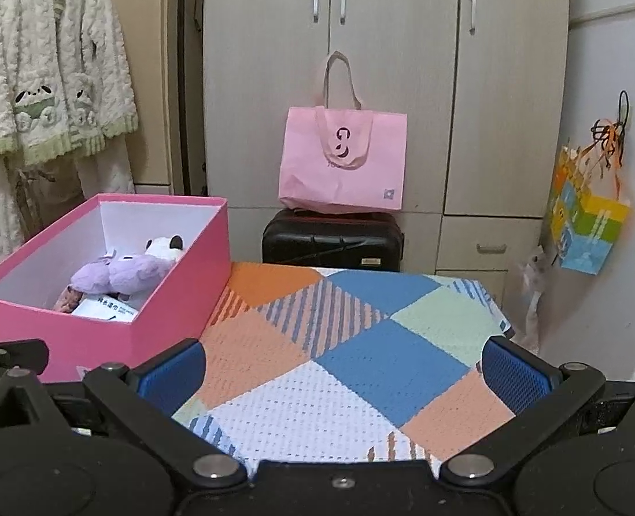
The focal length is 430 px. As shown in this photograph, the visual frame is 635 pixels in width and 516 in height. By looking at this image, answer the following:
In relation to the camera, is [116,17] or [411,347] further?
[116,17]

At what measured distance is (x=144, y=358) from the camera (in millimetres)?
318

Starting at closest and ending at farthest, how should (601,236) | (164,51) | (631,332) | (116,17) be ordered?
(631,332) < (601,236) < (116,17) < (164,51)

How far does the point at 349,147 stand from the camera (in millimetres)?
1058

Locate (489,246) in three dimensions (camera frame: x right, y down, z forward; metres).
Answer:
(0.538, -0.035, 1.274)

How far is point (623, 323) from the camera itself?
29.40 inches

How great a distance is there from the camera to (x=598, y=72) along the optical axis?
868 mm

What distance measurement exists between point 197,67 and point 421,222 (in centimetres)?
88.1

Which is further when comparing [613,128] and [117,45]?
[117,45]

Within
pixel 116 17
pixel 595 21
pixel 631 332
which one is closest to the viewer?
pixel 631 332

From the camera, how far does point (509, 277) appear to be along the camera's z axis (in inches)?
51.11

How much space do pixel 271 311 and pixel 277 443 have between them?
202 mm

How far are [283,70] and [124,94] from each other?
0.473 m

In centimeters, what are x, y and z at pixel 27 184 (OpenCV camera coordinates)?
(-108.2, -25.9, 131.7)

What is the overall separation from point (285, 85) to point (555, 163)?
2.722ft

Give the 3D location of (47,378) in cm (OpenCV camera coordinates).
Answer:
(-25.2, 11.2, 33.1)

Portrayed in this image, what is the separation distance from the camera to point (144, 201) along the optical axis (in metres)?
0.551

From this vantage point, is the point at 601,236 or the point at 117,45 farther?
the point at 117,45

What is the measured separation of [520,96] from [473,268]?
55.4 cm

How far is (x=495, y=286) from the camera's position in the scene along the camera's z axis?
1.333 meters

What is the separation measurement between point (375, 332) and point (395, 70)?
2.751ft

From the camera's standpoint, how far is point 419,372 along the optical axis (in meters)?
0.414

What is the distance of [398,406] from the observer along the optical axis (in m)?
0.370
